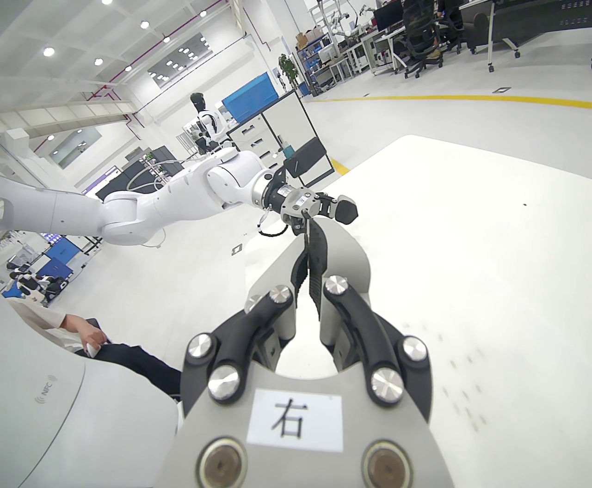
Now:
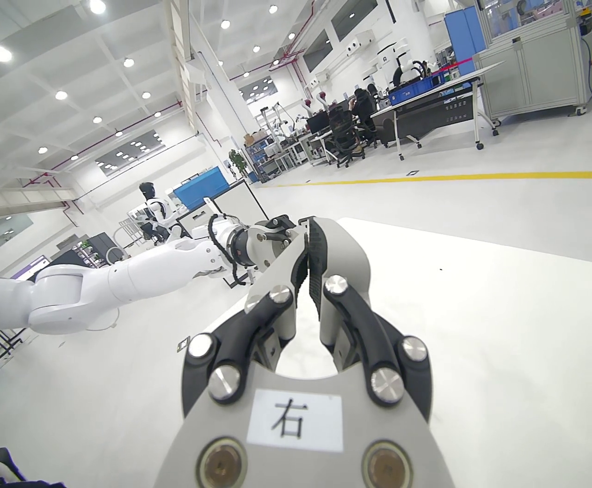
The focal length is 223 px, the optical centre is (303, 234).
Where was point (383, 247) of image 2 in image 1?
[453, 169]
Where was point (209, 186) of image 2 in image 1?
[258, 96]
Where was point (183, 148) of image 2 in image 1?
[231, 54]
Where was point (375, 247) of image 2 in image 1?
[442, 170]
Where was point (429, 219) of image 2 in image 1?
[511, 151]
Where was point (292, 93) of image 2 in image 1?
out of view
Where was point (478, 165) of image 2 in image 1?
[589, 89]
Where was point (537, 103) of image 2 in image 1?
out of view
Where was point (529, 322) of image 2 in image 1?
out of view
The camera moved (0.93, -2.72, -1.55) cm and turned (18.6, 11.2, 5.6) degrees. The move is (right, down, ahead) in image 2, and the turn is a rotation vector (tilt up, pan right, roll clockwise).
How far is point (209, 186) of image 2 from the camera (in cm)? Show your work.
Match in image 1: (258, 96)
Lens distortion: small
Without the rotation = (258, 96) rotated by (-18.6, -11.2, -5.6) degrees = (210, 183)
Shift in y = 183 − 186 = -3 px, too small to triangulate
Estimated depth ≈ 198.0 cm
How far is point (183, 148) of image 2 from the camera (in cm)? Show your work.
Match in image 1: (231, 54)
Lens distortion: too large to triangulate
Estimated depth ≈ 627.5 cm
